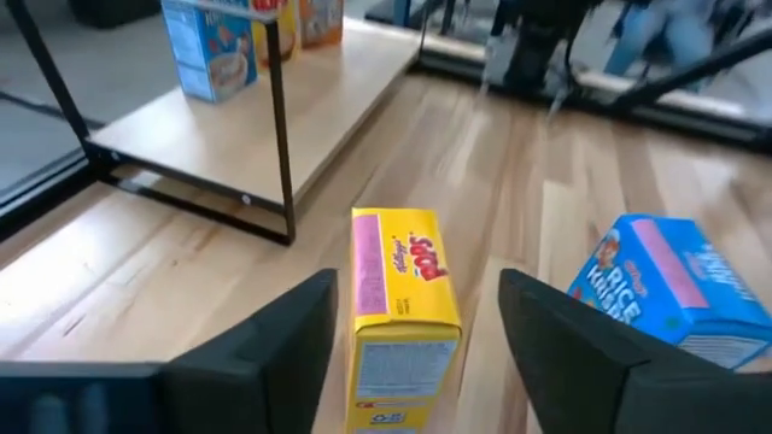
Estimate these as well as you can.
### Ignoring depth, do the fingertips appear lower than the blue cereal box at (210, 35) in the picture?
Yes

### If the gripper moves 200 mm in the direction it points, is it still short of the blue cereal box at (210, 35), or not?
Yes

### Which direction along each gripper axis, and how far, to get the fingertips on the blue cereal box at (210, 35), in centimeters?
17.6 cm left / 9.4 cm up / 29.8 cm forward

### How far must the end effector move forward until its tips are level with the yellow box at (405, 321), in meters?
0.026 m

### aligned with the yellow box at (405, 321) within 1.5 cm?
No

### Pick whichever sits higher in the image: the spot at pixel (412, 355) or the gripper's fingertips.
The gripper's fingertips

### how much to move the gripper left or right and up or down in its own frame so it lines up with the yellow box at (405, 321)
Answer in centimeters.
0.4 cm left / 2.9 cm down

